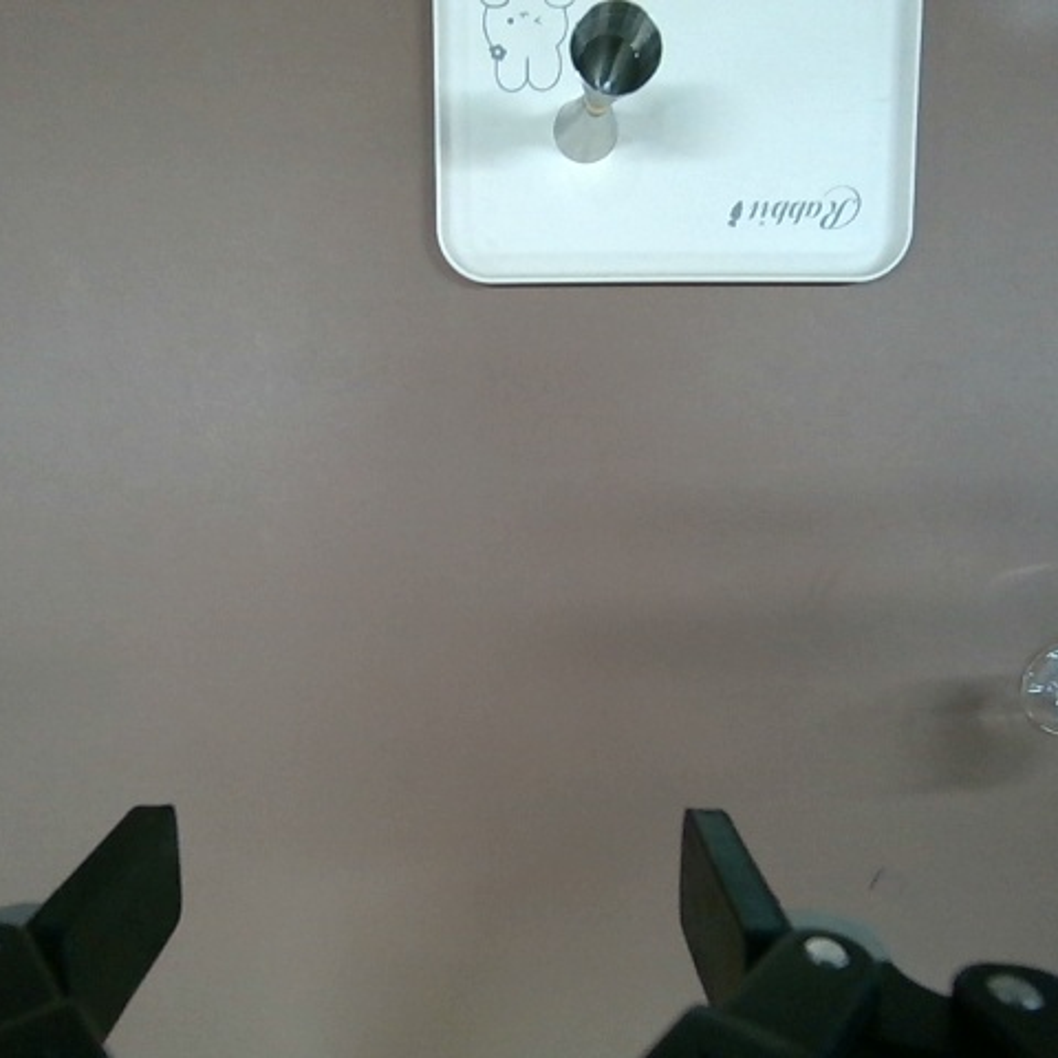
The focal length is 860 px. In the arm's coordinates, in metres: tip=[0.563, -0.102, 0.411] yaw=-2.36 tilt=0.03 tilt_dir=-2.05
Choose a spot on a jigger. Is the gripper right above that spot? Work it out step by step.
Jigger: pixel (616, 42)
Going straight down, the gripper lands at: (454, 581)
Gap right in the picture ≈ 0.091 m
Gap up in the picture ≈ 0.292 m
Picture right, in the arm's axes = (cos(yaw), sin(yaw)) = (cos(-2.36), sin(-2.36)) = (-0.710, -0.704)
Picture up, in the arm's axes = (-sin(yaw), cos(yaw)) = (0.704, -0.710)
Move = gap right · picture right + gap up · picture up = 0.091 · (-0.710, -0.704) + 0.292 · (0.704, -0.710) = (0.141, -0.271) m
Goal = tip + move = (0.563, -0.102) + (0.141, -0.271) = (0.704, -0.373) m
Length of the move = √(0.141² + (-0.271)²) = 0.305 m
Lined up (within 0.02 m)? 0.305 ≥ 0.02, so no
